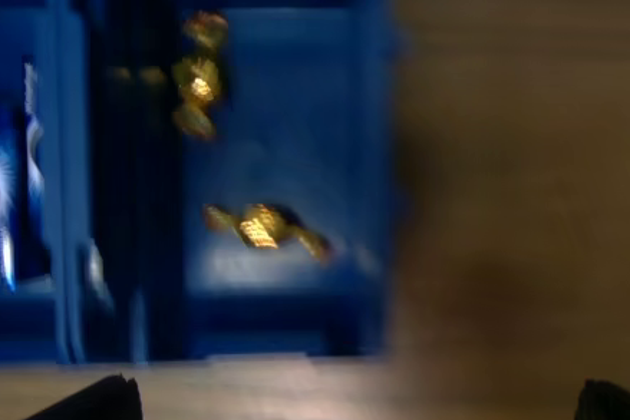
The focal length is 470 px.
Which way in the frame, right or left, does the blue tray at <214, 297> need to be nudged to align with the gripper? Right
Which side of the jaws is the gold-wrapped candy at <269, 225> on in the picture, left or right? Left
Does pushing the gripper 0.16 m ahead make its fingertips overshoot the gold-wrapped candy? Yep
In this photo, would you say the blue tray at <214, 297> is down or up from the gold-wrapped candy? Down
